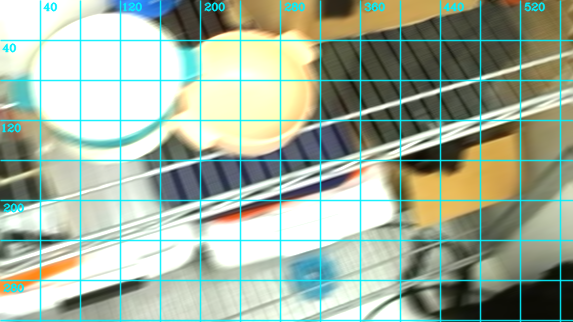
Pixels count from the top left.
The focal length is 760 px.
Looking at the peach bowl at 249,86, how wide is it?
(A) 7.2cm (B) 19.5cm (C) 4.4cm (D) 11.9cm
D
